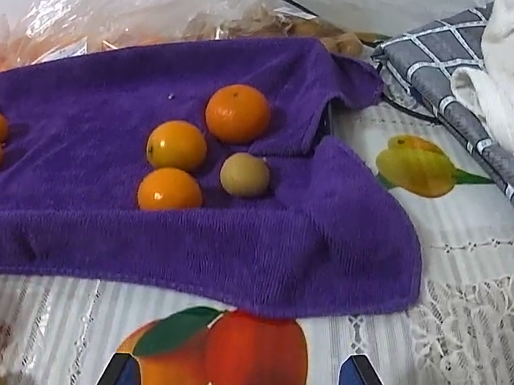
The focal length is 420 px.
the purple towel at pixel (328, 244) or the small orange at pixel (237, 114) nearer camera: the purple towel
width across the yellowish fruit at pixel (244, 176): 0.026m
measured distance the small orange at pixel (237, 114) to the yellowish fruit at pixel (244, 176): 0.053m
